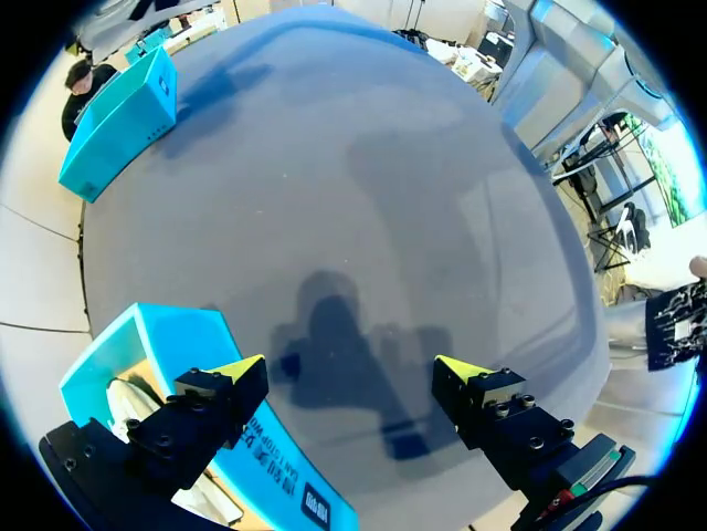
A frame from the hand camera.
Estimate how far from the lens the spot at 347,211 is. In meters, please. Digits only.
0.29

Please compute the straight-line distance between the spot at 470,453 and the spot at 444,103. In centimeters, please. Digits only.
61

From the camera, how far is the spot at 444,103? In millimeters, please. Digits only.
347

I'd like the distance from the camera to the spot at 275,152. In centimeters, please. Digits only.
30

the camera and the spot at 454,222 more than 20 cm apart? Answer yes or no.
yes

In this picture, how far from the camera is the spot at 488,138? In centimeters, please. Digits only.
34

